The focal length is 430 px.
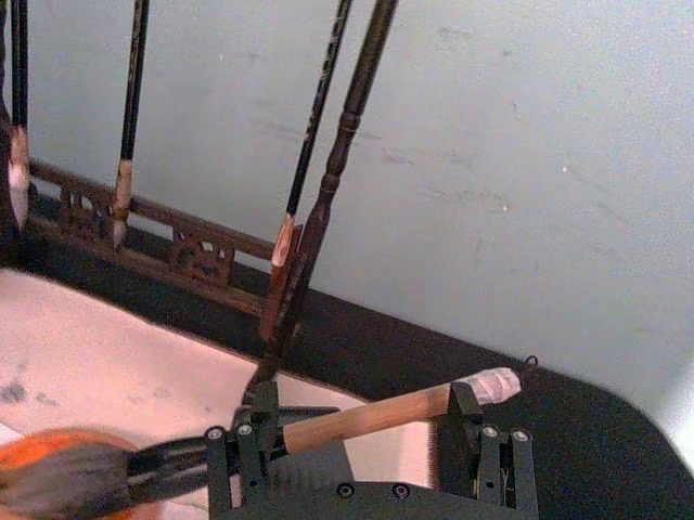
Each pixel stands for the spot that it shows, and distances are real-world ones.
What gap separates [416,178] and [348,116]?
0.183 metres

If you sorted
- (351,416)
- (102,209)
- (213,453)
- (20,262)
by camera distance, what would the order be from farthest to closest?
1. (20,262)
2. (102,209)
3. (351,416)
4. (213,453)

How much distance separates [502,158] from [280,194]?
0.229 meters

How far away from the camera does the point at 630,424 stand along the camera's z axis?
0.423 meters

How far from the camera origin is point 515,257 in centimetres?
44.2

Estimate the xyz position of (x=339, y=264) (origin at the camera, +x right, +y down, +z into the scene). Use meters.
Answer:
(-0.005, 0.005, 0.480)

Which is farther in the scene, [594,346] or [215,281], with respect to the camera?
[594,346]

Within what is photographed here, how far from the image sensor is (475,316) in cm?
47.5

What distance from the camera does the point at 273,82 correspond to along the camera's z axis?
0.422m

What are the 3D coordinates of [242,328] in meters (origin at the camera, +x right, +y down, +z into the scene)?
(-0.090, 0.061, 0.378)

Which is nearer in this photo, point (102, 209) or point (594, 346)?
point (102, 209)

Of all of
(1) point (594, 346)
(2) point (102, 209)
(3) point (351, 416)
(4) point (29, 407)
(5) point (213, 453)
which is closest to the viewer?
(5) point (213, 453)

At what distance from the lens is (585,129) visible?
387 millimetres

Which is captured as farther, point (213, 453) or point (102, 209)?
point (102, 209)

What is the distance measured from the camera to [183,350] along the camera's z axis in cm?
33.4

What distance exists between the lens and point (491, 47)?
37.7cm

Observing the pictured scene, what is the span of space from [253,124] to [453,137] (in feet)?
0.666

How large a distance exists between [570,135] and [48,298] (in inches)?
18.67

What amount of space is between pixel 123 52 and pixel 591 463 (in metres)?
0.590

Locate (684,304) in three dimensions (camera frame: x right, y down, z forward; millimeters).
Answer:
(345, 45, 429)

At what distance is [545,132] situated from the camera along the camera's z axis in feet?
1.292

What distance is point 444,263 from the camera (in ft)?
1.504

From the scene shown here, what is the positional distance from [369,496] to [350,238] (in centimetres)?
37.6
